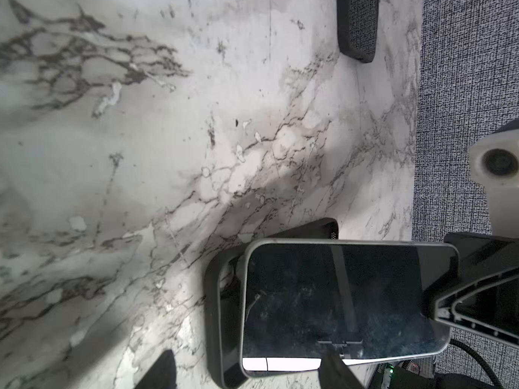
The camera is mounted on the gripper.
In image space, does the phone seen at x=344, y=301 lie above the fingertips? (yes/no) yes
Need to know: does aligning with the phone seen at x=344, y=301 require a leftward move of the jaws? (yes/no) no
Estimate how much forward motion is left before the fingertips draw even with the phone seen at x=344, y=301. 0.050 metres
